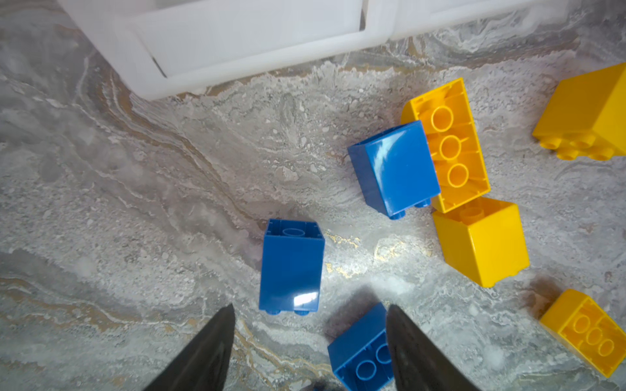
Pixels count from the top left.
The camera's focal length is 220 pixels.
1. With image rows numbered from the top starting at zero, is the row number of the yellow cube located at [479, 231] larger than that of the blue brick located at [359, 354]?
No
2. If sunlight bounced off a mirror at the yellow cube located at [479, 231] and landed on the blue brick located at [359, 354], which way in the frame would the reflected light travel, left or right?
Left
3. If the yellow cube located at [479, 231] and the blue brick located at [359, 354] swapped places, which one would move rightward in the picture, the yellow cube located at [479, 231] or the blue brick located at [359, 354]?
The blue brick
